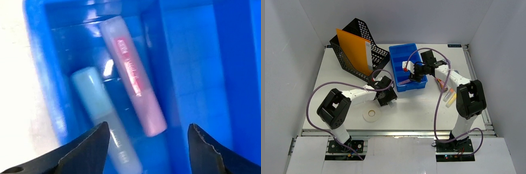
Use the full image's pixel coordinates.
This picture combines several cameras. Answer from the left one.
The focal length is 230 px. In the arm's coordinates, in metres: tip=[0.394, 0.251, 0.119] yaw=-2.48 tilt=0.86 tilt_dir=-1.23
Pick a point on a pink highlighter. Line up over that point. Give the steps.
Pink highlighter: pixel (133, 85)
Spot straight below the gripper: (120, 113)
Error right in the image ≈ 0.008 m
Error up in the image ≈ 0.028 m
Image right, in the arm's axes = (cos(yaw), sin(yaw)) = (cos(-2.48), sin(-2.48)) = (-0.789, -0.614)
Image up, in the arm's axes = (-sin(yaw), cos(yaw)) = (0.614, -0.789)
Move = error right * image right + error up * image up = 0.008 * (-0.789, -0.614) + 0.028 * (0.614, -0.789) = (0.011, -0.027) m
Goal = tip + move = (0.394, 0.251) + (0.011, -0.027) = (0.405, 0.224) m
Distance to move = sqrt(0.011^2 + (-0.027)^2) = 0.029 m
Lined up already (within 0.02 m)? 0.029 >= 0.02, so no
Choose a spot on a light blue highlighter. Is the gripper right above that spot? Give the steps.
Light blue highlighter: pixel (93, 91)
Spot straight below the gripper: (120, 113)
Error right in the image ≈ -0.028 m
Error up in the image ≈ 0.023 m
Image right, in the arm's axes = (cos(yaw), sin(yaw)) = (cos(-2.48), sin(-2.48)) = (-0.789, -0.614)
Image up, in the arm's axes = (-sin(yaw), cos(yaw)) = (0.614, -0.789)
Move = error right * image right + error up * image up = -0.028 * (-0.789, -0.614) + 0.023 * (0.614, -0.789) = (0.036, -0.001) m
Goal = tip + move = (0.394, 0.251) + (0.036, -0.001) = (0.430, 0.250) m
Distance to move = sqrt(0.036^2 + (-0.001)^2) = 0.036 m
Lined up (within 0.02 m)? 0.036 >= 0.02, so no
